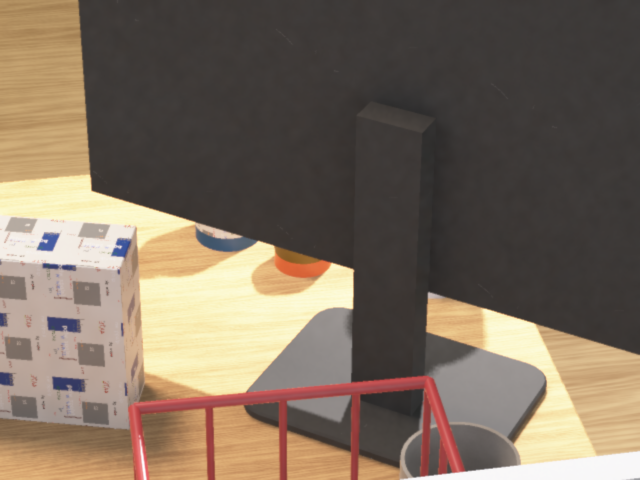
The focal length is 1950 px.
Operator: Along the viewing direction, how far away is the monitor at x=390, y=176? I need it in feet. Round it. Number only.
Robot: 5
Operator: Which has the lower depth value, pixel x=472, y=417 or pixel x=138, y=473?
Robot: pixel x=138, y=473
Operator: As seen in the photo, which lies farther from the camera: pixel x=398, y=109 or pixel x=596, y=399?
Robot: pixel x=596, y=399
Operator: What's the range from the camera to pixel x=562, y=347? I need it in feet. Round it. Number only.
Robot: 10
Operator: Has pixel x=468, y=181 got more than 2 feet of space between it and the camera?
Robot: Yes
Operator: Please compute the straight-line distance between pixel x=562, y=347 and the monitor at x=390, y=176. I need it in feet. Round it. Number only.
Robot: 6
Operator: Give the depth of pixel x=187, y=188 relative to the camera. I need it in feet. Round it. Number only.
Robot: 5
